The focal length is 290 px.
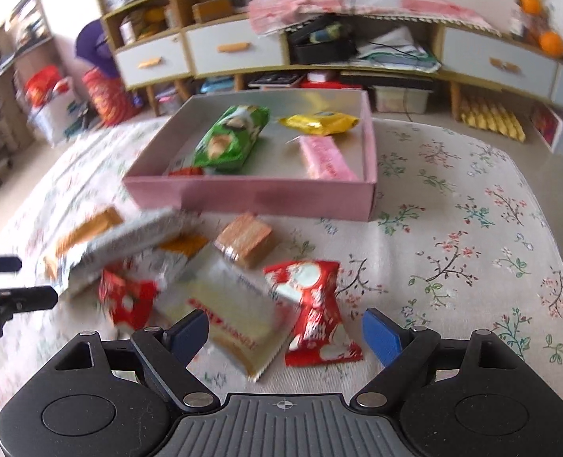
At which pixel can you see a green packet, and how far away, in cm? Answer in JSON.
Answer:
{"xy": [227, 139], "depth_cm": 30.1}

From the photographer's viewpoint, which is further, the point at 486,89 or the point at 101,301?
the point at 486,89

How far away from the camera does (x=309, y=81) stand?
3.245 feet

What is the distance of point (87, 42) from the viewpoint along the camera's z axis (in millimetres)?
951

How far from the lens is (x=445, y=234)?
23.3 cm

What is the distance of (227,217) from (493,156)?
33.5cm

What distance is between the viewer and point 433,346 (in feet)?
0.246

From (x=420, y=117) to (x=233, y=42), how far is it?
28.81 inches

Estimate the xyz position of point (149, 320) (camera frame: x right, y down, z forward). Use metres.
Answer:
(-0.103, 0.071, 0.206)

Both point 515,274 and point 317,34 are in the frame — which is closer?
point 515,274

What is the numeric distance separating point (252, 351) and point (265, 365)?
1.3 cm

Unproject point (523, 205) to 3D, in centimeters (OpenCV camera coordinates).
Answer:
(26.3, -2.9, 24.1)

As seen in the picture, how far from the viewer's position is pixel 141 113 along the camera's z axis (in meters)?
1.314

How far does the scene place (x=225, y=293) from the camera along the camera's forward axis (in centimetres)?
19.3

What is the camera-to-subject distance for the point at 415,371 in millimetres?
64

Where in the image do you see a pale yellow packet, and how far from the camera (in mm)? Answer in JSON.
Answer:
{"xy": [238, 317], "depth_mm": 187}

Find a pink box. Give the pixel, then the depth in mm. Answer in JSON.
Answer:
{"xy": [254, 197], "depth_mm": 259}

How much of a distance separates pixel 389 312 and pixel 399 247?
0.062 m

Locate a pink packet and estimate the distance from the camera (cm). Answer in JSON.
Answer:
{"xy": [324, 159], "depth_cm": 27.8}

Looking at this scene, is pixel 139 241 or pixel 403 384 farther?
pixel 139 241

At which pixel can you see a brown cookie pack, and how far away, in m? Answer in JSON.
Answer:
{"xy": [246, 244], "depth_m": 0.230}

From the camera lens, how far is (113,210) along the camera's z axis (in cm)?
27.8
